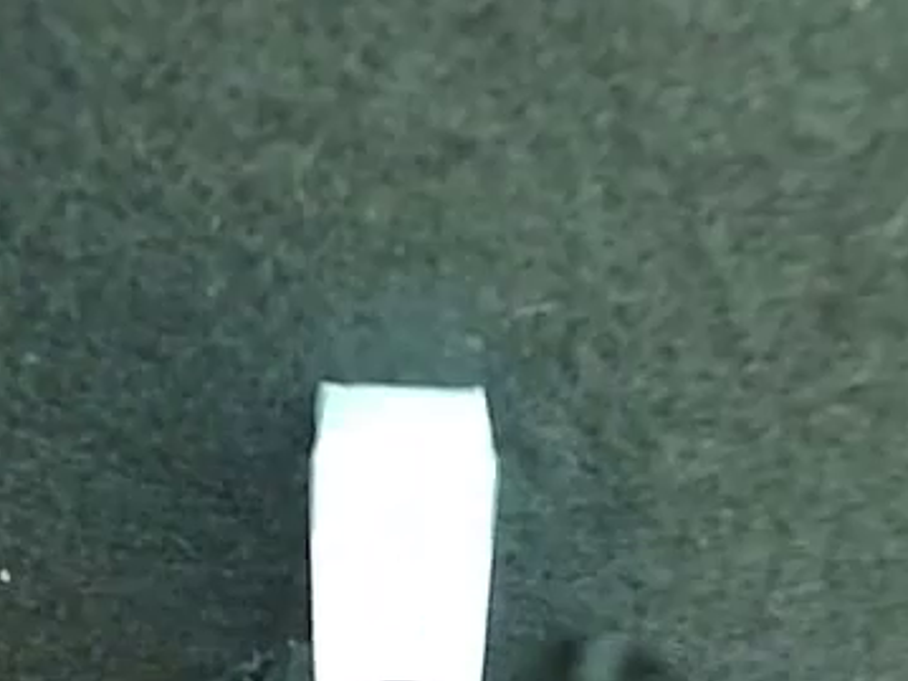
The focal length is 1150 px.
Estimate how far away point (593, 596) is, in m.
0.13
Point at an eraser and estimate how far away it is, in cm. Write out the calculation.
Pixel: (403, 659)
Edge pixels: (312, 658), (484, 658)
Apparent size = 484 - 312 = 172 px
Real size ≈ 1.7 cm
Distance from the camera = focal length * real size / apparent size = 1150 * 1.7 / 172 = 11.4 cm
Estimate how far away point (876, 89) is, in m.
0.10
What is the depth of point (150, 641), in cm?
13.4
